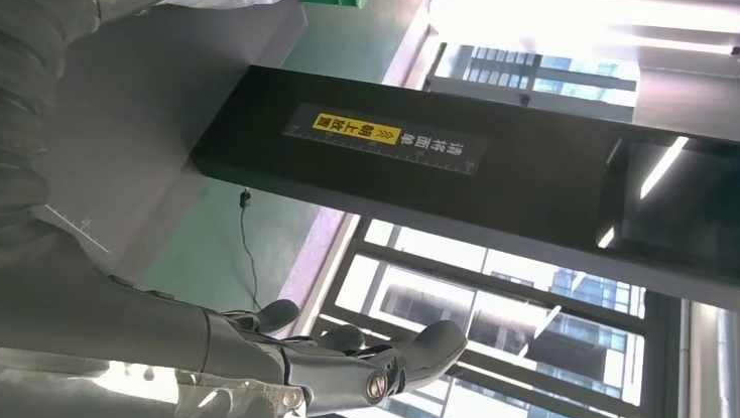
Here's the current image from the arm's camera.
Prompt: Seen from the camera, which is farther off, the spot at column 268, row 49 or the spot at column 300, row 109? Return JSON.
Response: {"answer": "spot at column 268, row 49"}

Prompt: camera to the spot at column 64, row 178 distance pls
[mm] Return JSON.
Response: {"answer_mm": 306}

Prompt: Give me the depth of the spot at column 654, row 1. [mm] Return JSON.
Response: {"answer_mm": 2788}

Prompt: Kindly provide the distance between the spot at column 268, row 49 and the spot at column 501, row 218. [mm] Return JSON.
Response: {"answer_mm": 343}

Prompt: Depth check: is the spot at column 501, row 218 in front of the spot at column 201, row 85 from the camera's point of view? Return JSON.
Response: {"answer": true}

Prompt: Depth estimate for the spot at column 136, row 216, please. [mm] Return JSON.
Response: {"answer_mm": 378}

